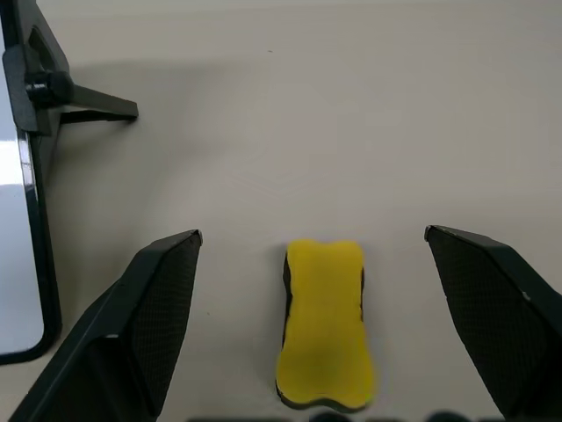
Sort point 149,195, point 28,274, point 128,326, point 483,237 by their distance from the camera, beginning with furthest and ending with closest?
point 149,195
point 28,274
point 483,237
point 128,326

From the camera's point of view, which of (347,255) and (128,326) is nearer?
(128,326)

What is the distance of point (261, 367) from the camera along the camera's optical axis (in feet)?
0.440

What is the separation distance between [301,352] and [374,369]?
32 millimetres

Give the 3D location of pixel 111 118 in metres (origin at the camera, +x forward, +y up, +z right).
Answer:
(0.169, 0.045, -0.081)

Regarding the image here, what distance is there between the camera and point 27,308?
4.47 inches

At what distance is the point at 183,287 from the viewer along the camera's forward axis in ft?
0.289

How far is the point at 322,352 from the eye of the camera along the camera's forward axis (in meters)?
0.125

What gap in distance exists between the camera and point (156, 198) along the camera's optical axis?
0.159 metres

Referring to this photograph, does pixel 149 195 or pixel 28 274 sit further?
pixel 149 195

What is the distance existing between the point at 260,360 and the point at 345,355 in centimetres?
3.3

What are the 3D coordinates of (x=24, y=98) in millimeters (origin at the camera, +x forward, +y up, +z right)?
(107, 35, -79)

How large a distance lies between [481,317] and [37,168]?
13.6 cm

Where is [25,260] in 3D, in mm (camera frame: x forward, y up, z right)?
(113, -17, -83)

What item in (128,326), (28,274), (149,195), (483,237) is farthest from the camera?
(149,195)

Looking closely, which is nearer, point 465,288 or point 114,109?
point 465,288

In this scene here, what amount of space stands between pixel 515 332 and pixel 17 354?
0.145 m

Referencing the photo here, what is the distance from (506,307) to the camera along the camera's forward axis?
0.068 metres

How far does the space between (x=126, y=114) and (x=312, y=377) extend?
140 millimetres

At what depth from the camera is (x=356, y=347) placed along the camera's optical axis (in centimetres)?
12.6

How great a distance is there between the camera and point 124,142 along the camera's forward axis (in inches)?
6.66

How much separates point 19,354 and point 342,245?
0.400 feet

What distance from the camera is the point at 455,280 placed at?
8.7 centimetres
